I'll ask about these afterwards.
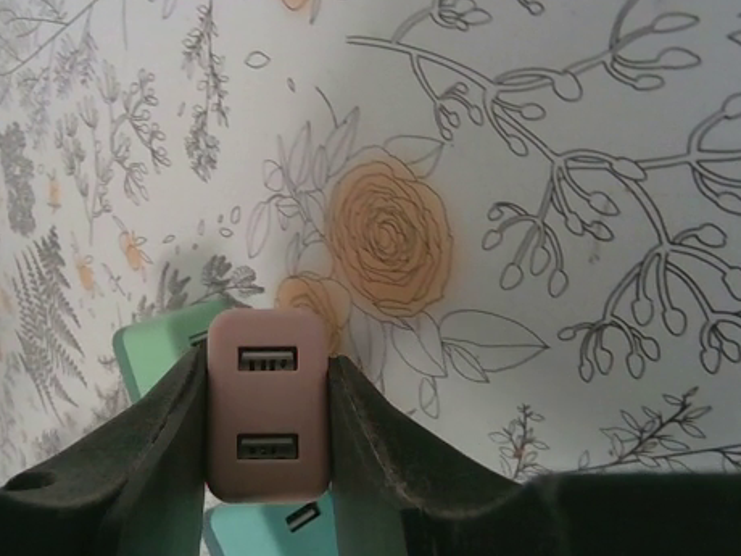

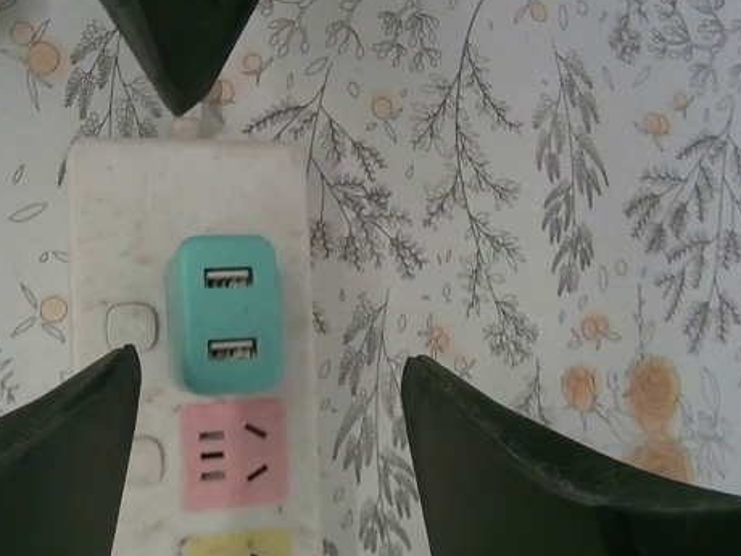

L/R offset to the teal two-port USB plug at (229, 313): 0.010 meters to the left
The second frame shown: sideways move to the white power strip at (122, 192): 0.047 meters to the left
